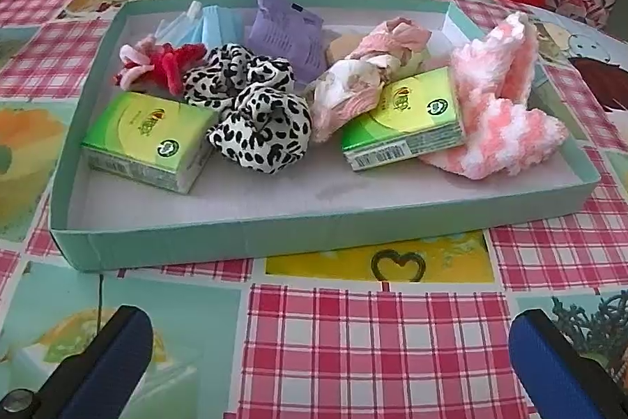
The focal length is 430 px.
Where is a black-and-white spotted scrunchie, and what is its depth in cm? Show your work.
Pixel: (263, 134)
Endpoints: (240, 164), (294, 95)
Size in pixels = √((294 − 240)² + (164 − 95)²) = 88 px
Real size ≈ 4.3 cm
Depth = focal length × real size ÷ size in pixels = 430 × 4.3 ÷ 88 = 21.0 cm
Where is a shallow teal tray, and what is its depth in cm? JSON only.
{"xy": [433, 207], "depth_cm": 19.2}
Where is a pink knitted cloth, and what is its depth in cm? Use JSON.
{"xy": [511, 137], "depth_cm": 19.7}
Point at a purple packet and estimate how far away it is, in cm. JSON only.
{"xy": [286, 31], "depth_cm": 28.8}
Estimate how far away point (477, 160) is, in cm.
21.5
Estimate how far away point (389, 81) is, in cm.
23.9
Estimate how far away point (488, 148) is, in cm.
20.8
